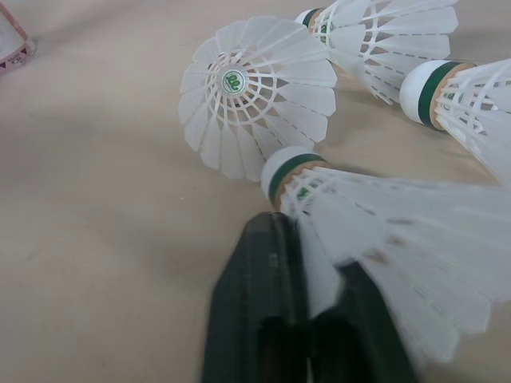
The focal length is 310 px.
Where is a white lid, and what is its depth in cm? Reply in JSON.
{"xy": [288, 153], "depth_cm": 11.2}
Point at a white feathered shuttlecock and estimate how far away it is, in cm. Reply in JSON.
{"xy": [461, 99], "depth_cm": 11.7}
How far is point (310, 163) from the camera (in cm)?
10.5
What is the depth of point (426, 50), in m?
0.149
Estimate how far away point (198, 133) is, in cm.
14.0
